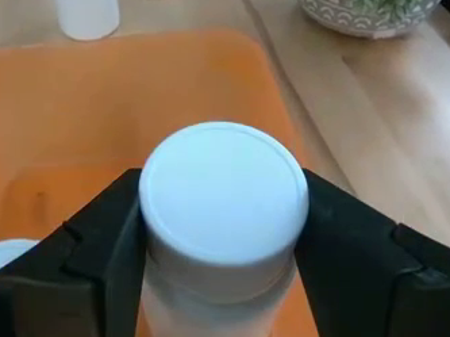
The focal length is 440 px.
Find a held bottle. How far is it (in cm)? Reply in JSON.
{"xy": [220, 214], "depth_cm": 8.9}
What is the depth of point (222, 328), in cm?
10.4
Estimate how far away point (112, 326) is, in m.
0.07
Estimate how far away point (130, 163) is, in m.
0.22
